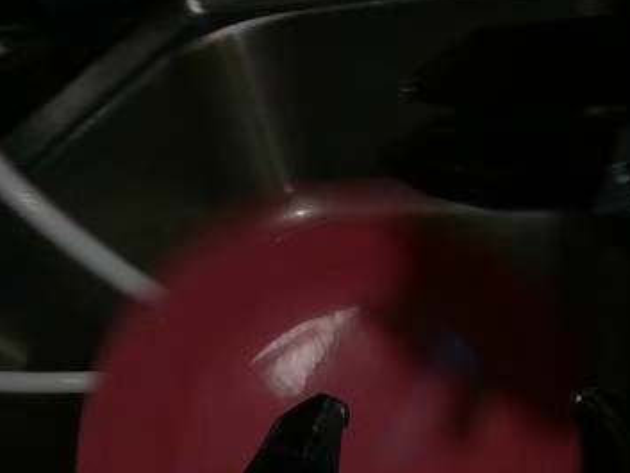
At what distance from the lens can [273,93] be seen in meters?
0.547

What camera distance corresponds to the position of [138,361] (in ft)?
0.841

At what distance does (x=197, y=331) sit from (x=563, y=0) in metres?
0.344

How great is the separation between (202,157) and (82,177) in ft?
0.346

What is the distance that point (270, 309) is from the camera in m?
0.271

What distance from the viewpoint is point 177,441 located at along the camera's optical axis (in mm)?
254

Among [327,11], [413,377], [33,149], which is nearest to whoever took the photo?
[413,377]

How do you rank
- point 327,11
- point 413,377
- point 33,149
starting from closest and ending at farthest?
point 413,377 → point 33,149 → point 327,11

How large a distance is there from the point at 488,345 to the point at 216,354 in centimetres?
9.8

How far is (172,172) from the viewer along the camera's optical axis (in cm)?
50.9

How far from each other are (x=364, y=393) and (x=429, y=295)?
0.041 m

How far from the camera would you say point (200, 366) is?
0.864ft

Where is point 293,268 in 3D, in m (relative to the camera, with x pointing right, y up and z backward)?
(-0.007, -0.012, -0.271)

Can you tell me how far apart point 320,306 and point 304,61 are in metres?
0.309

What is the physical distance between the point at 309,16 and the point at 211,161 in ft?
0.405

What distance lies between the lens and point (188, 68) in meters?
0.526

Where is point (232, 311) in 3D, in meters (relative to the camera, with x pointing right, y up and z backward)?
(-0.029, -0.027, -0.270)

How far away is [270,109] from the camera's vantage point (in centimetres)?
54.9

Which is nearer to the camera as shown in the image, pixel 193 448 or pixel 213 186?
pixel 193 448

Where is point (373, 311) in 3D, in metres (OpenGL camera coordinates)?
(0.022, -0.027, -0.264)

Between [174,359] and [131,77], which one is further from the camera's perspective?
[131,77]

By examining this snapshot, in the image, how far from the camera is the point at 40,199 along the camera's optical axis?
28.5 centimetres

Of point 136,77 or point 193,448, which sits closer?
point 193,448
